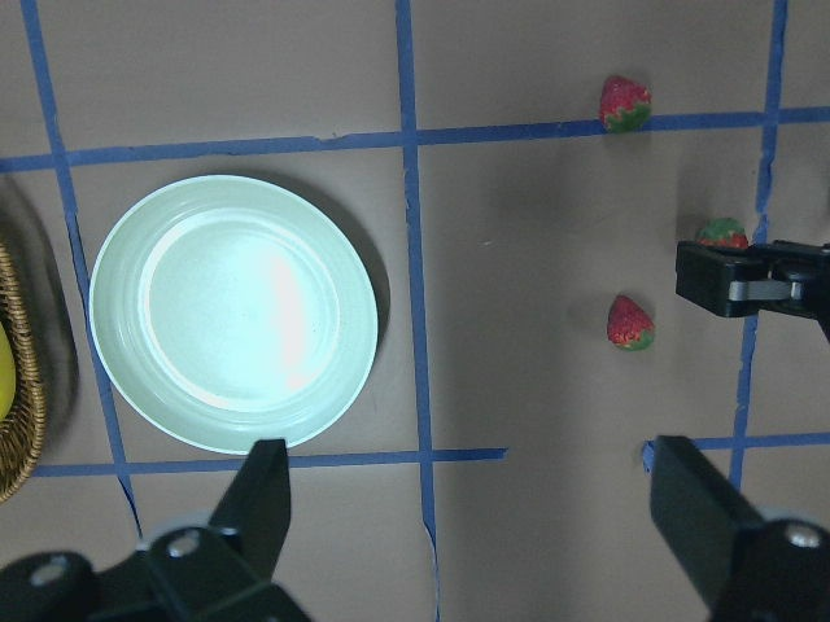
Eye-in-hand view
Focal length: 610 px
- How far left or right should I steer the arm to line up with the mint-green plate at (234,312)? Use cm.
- Left 15.4 cm
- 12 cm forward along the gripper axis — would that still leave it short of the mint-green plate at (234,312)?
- Yes
